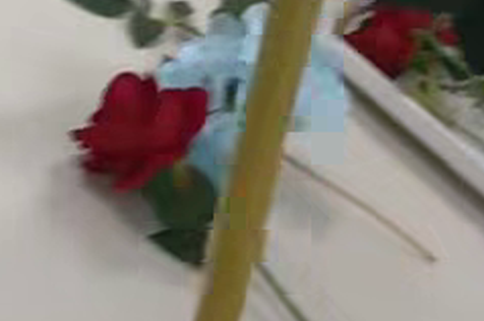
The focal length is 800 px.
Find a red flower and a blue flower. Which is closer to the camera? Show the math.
Red flower: at (133, 133), depth ≈ 49.2 cm
Blue flower: at (228, 59), depth ≈ 56.8 cm
Depths: 49.2 < 56.8
Answer: red flower
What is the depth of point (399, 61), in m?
0.848
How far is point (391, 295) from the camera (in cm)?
61.4
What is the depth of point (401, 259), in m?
0.657
